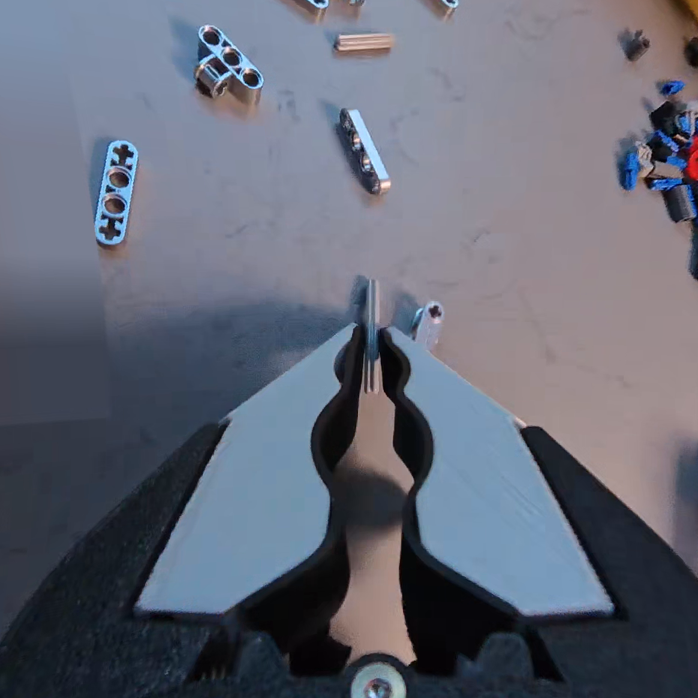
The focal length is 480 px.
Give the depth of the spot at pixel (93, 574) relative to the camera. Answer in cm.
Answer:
I'd estimate 6.8 centimetres.
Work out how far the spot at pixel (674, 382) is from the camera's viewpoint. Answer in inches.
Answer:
Around 7.8 inches.
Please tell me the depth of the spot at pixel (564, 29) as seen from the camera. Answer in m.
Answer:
Somewhere near 0.230 metres.
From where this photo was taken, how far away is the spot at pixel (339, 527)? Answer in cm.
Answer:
Looks like 7.4 centimetres.
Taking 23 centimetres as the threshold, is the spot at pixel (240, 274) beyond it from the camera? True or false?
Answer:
false
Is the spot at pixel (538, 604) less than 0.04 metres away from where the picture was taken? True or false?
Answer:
false
